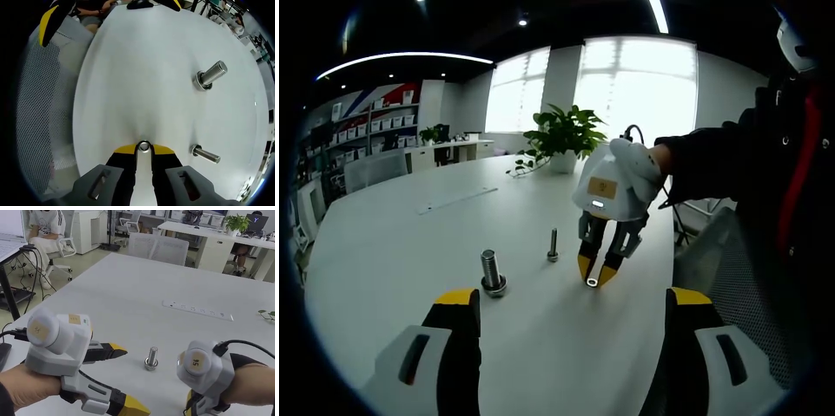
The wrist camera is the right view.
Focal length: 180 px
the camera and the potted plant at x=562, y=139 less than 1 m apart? yes
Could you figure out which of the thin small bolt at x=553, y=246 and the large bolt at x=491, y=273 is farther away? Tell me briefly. The thin small bolt, by depth.
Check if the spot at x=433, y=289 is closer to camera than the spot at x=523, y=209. yes
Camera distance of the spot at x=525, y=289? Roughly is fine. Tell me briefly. Looks like 0.24 m.
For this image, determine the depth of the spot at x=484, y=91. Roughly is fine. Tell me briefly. Depth: 3.70 m.
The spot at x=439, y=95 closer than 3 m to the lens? no
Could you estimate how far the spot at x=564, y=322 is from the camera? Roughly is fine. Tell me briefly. 0.20 m from the camera.
